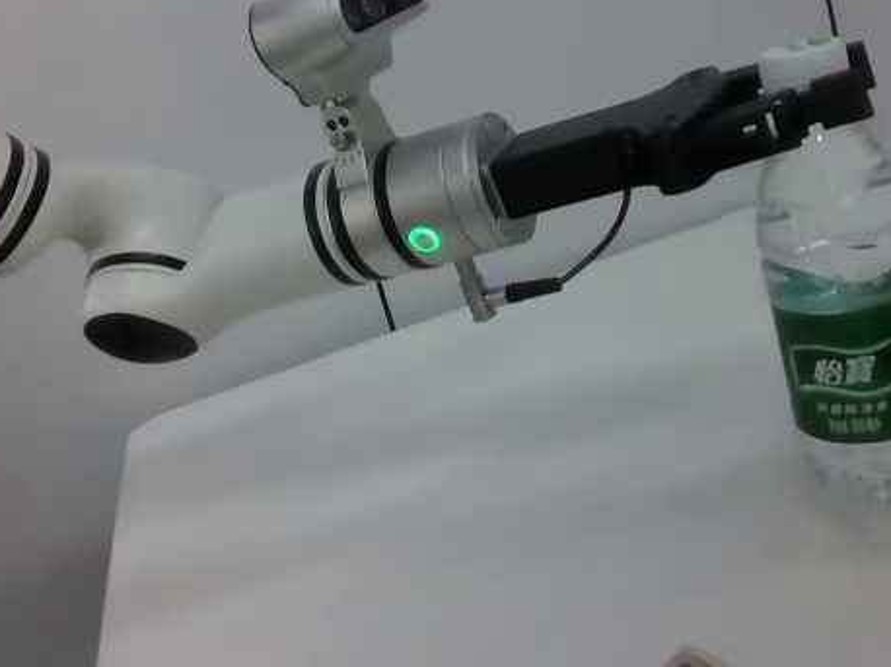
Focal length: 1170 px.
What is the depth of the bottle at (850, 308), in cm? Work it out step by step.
Real size ≈ 15.2 cm
Edge pixels: (818, 128), (886, 505)
Size in pixels = √((886 − 818)² + (505 − 128)²) = 383 px
Depth = focal length × real size / size in pixels = 1170 × 15.2 / 383 = 46.4 cm
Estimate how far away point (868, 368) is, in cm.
45.3
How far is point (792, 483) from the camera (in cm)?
50.3
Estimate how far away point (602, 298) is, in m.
0.783
